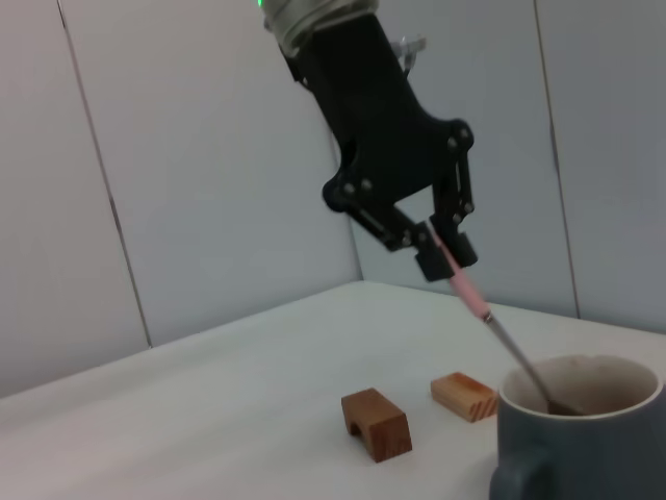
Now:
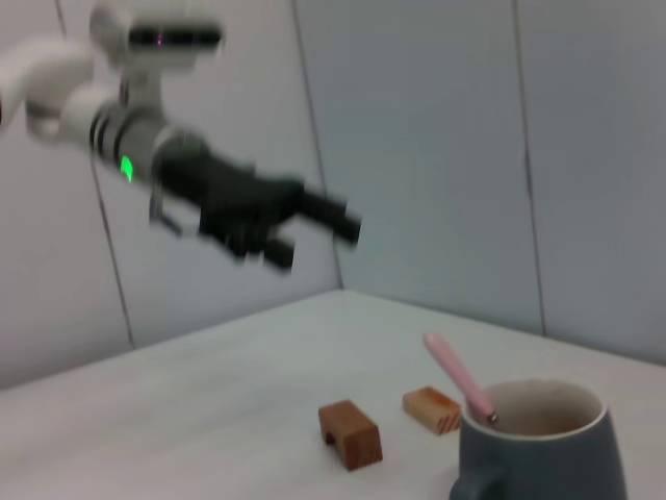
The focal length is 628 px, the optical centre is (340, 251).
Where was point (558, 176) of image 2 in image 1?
[588, 146]
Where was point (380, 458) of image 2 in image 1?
[409, 448]
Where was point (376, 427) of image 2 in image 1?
[403, 415]
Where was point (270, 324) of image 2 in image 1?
[288, 317]
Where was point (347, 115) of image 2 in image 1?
hidden
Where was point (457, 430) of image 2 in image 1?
[493, 416]
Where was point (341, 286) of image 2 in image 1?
[361, 278]
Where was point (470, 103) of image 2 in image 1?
[491, 75]
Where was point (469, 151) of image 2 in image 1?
[491, 126]
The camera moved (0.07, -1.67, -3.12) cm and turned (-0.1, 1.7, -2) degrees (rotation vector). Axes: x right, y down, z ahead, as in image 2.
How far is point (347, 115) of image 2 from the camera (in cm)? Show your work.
Same point in image 1: hidden, so can't triangulate
Depth ≈ 90.7 cm
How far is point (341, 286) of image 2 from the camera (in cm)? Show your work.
Same point in image 1: (361, 278)
Lens distortion: small
Corrected for the turn = (361, 278) rotated by (0.1, -1.7, 2) degrees = (341, 277)
Disparity in y = 277 − 286 = -9 px, too small to triangulate
Depth ≈ 105.0 cm
